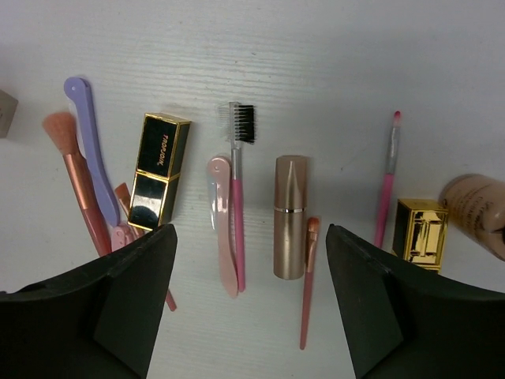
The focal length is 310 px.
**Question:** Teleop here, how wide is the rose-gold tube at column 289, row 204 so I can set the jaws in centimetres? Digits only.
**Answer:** 2.0

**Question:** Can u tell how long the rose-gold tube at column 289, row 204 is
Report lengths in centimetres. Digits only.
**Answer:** 8.1

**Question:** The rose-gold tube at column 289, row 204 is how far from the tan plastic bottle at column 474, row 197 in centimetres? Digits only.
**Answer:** 10.0

